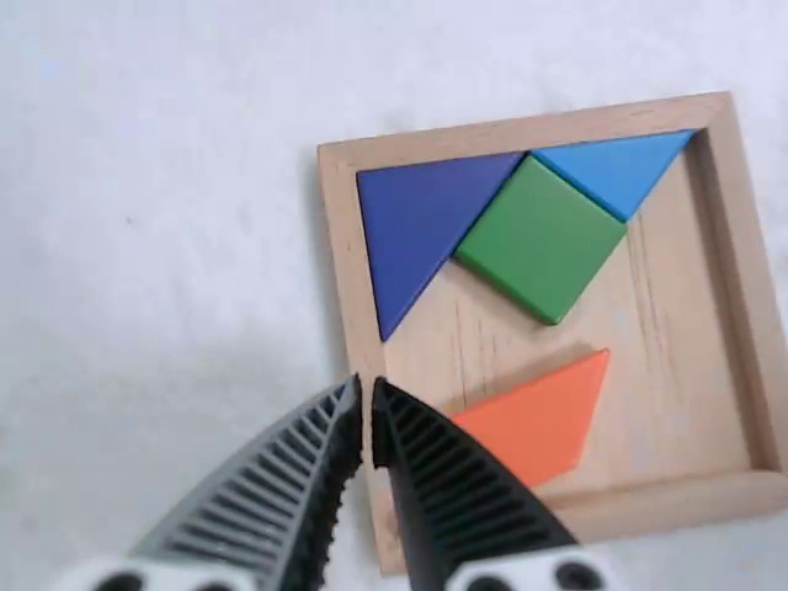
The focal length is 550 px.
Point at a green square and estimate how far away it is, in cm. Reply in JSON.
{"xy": [542, 240], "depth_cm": 15.4}
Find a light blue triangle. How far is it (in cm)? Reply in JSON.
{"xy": [612, 166], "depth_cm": 15.8}
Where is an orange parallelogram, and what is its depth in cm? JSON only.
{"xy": [536, 420], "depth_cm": 15.3}
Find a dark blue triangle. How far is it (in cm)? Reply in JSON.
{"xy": [413, 227], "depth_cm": 15.4}
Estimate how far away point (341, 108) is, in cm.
16.6
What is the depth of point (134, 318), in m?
0.159
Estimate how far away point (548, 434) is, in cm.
15.3
